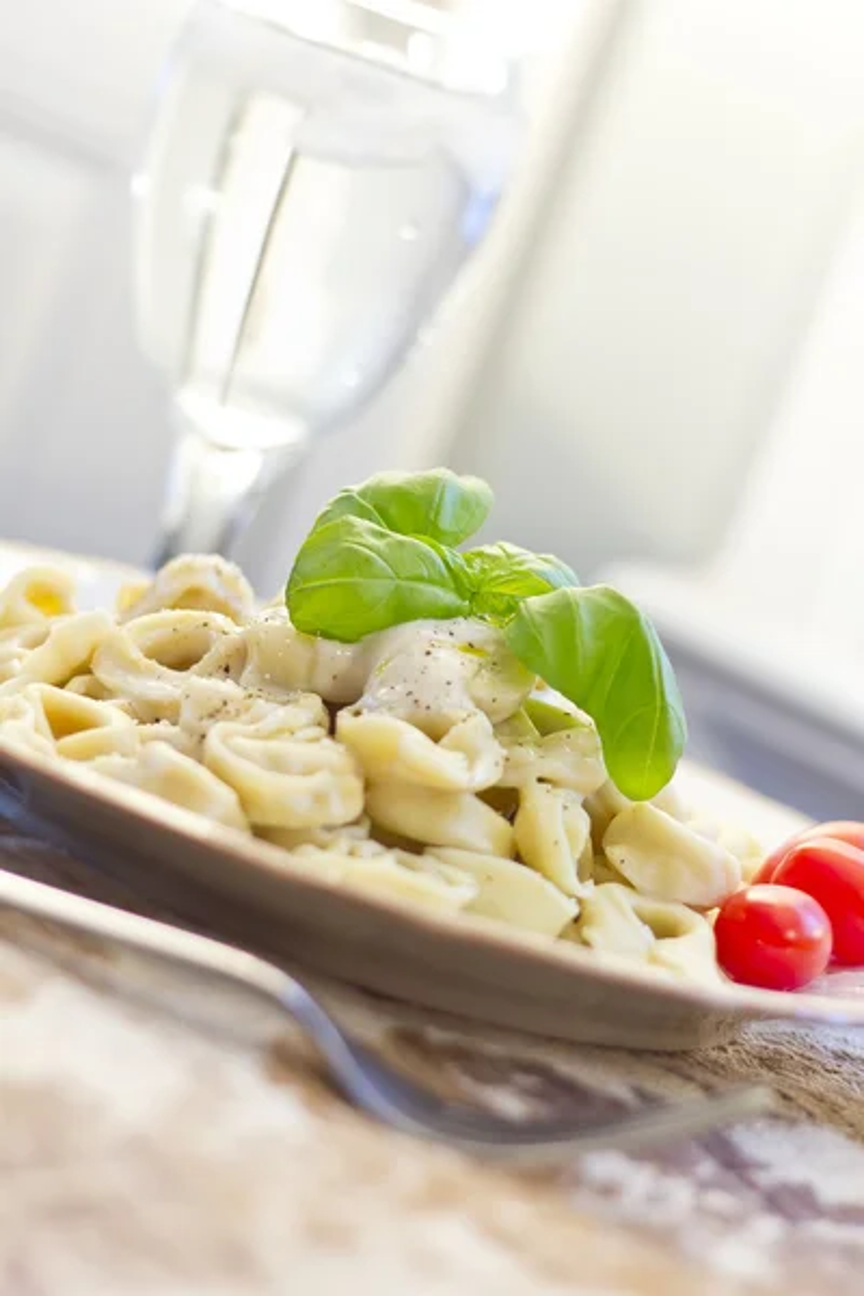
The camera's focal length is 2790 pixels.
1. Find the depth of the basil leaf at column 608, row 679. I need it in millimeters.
585 millimeters
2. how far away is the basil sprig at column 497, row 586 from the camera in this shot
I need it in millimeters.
620 millimeters
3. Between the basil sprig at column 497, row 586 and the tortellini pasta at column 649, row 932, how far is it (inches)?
3.5 inches
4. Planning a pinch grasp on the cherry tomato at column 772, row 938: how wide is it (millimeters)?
25 millimeters
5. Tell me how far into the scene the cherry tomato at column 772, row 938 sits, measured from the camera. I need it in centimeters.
59.6 centimeters
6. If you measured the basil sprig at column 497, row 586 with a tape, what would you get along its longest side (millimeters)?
88 millimeters
